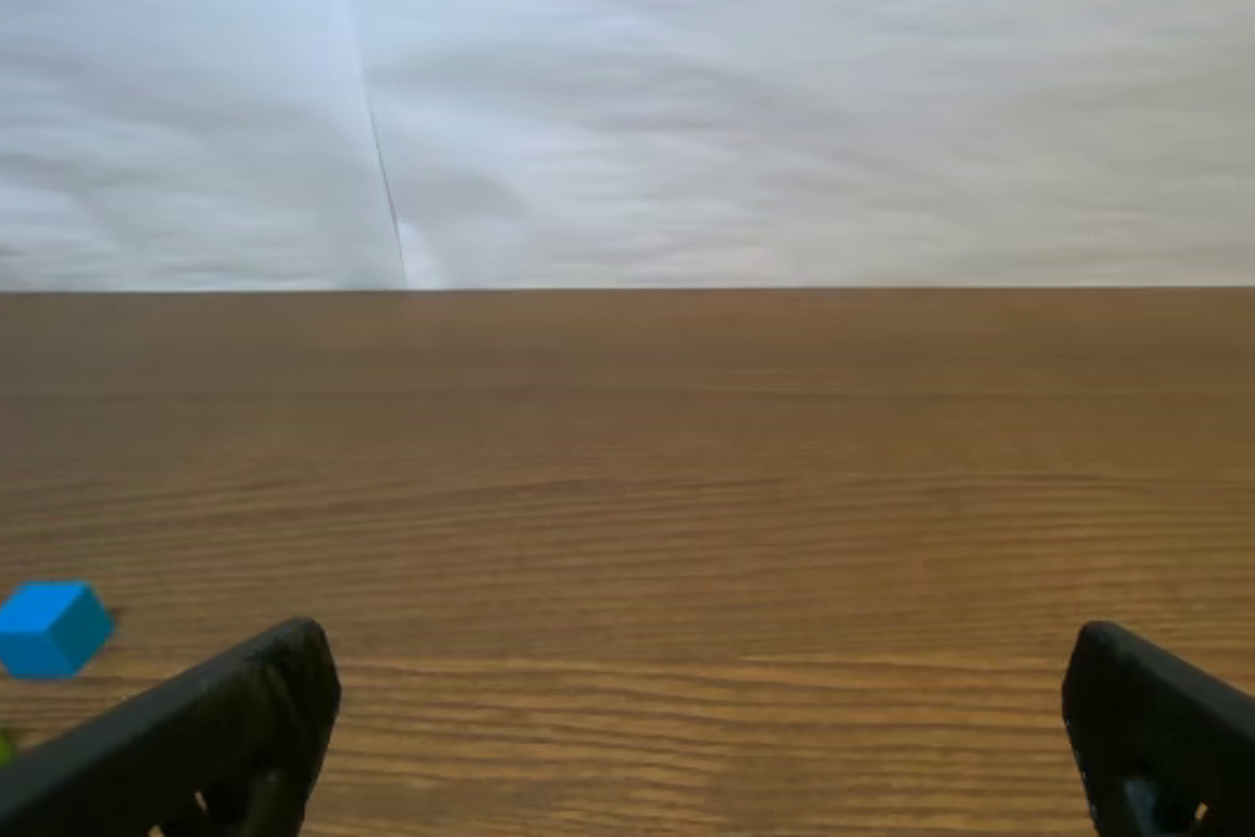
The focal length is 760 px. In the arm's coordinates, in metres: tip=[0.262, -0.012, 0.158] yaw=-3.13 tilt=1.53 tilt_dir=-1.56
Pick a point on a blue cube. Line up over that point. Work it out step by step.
Blue cube: pixel (42, 628)
Going straight down, the gripper lands: below the picture
Gap right in the picture ≈ -0.257 m
Gap up in the picture ≈ 0.138 m
Picture right, in the arm's axes = (cos(yaw), sin(yaw)) = (cos(-3.13), sin(-3.13)) = (-1.000, -0.012)
Picture up, in the arm's axes = (-sin(yaw), cos(yaw)) = (0.012, -1.000)
Move = gap right · picture right + gap up · picture up = -0.257 · (-1.000, -0.012) + 0.138 · (0.012, -1.000) = (0.259, -0.135) m
Target = tip + move = (0.262, -0.012) + (0.259, -0.135) = (0.521, -0.147) m
Distance to move = √(0.259² + (-0.135)²) = 0.292 m
Already lined up (within 0.02 m)? 0.292 ≥ 0.02, so no
